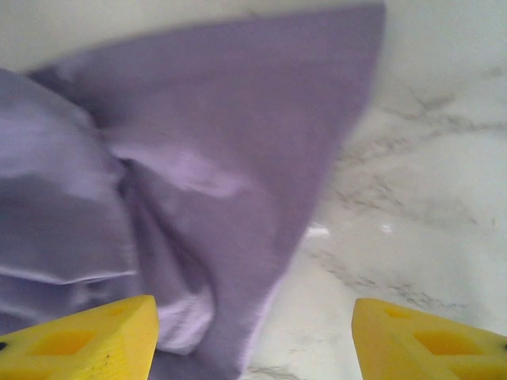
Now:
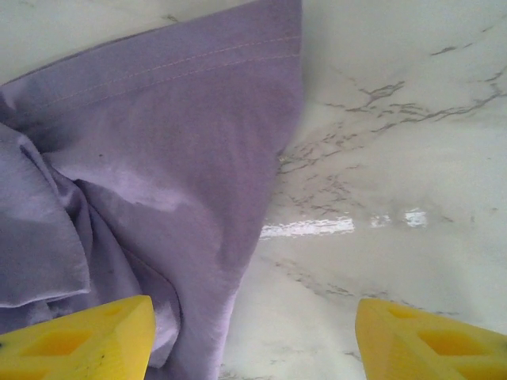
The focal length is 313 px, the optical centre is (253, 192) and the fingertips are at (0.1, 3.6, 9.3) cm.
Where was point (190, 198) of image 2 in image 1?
[253, 182]
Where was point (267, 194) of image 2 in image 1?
[322, 184]
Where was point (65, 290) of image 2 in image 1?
[113, 270]
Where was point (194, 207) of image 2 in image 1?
[254, 192]
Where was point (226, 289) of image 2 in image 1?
[273, 273]
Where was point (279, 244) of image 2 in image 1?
[318, 235]
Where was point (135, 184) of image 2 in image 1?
[194, 166]
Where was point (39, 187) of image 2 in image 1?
[91, 163]
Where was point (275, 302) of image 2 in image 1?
[306, 290]
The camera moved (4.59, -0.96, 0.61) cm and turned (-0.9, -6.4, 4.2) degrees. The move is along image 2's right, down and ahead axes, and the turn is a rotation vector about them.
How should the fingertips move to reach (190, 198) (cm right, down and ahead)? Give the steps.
Match in image 1: (253, 182)
Lens distortion: small
Corrected for the turn = (253, 182) rotated by (0.9, 6.4, -4.2) degrees = (287, 176)
Disparity in x = 287 - 190 = 97 px
Pixels from centre = 287 - 253 = 34 px
Depth = (focal length · move right - pixels from centre · move ahead) / disparity = (313 · 4.59 - 34 · 0.61) / 97 = (1436.67 - 20.74) / 97 = 1415.93 / 97 = 14.6 cm
Right of the camera = (x - centre x) · depth / focal length = (190 - 253) · 14.6 / 313 = -2.9 cm
Down from the camera = (y - centre y) · depth / focal length = (198 - 192) · 14.6 / 313 = 0.3 cm
From the fingertips = (right, down, depth) - fingertips = (-2.9, 0.3, 14.6) - (0.1, 3.6, 9.3) = (-3.0, -3.3, 5.3) cm
Would the fingertips close on that exact spot? no
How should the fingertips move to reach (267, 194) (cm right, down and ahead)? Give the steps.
Match in image 1: (322, 184)
Lens distortion: small
Corrected for the turn = (322, 184) rotated by (0.9, 6.4, -4.2) degrees = (359, 172)
Disparity in x = 359 - 267 = 92 px
Pixels from centre = 359 - 253 = 106 px
Depth = (focal length · move right - pixels from centre · move ahead) / disparity = (313 · 4.59 - 106 · 0.61) / 92 = (1436.67 - 64.66) / 92 = 1372.01 / 92 = 14.9 cm
Right of the camera = (x - centre x) · depth / focal length = (267 - 253) · 14.9 / 313 = 0.7 cm
Down from the camera = (y - centre y) · depth / focal length = (194 - 192) · 14.9 / 313 = 0.1 cm
From the fingertips = (right, down, depth) - fingertips = (0.7, 0.1, 14.9) - (0.1, 3.6, 9.3) = (0.6, -3.5, 5.6) cm
Would the fingertips close on that exact spot? no
